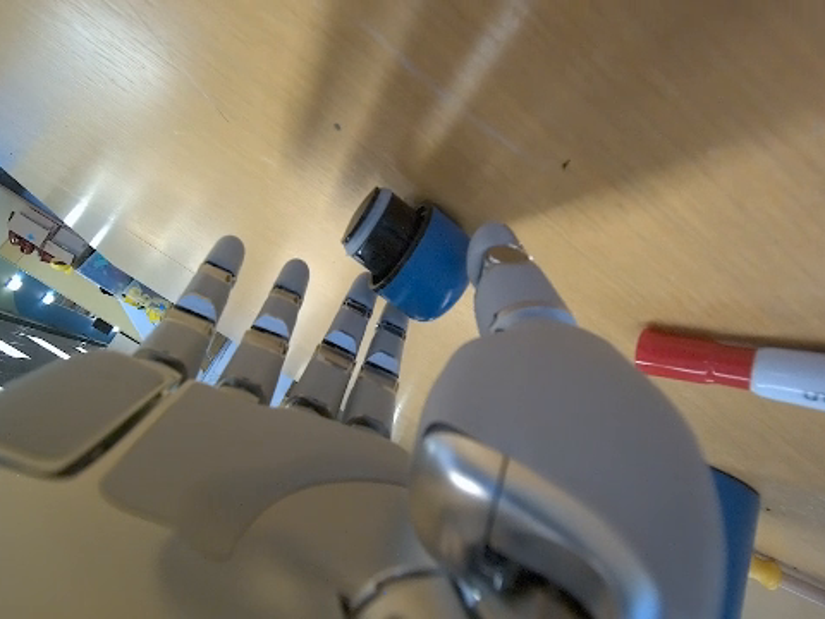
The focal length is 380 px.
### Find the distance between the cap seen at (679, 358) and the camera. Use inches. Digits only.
5.6

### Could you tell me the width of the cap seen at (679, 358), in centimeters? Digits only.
1.4

